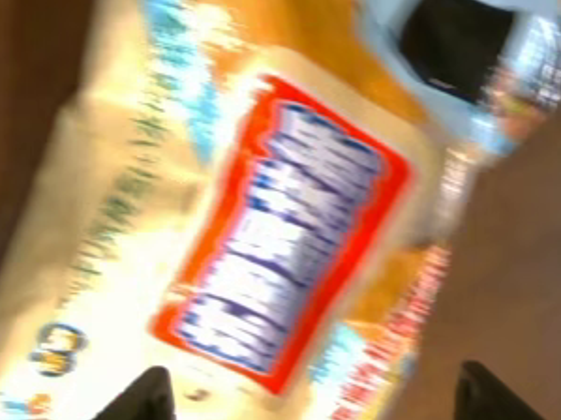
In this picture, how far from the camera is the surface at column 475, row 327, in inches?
8.1 in

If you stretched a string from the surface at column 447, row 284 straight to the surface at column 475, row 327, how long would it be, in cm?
2.0 cm

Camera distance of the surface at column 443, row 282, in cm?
19.9 cm

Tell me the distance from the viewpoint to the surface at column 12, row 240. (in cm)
19.1 cm

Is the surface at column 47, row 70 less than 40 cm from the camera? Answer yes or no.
yes

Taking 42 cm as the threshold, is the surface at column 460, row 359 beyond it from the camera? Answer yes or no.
no

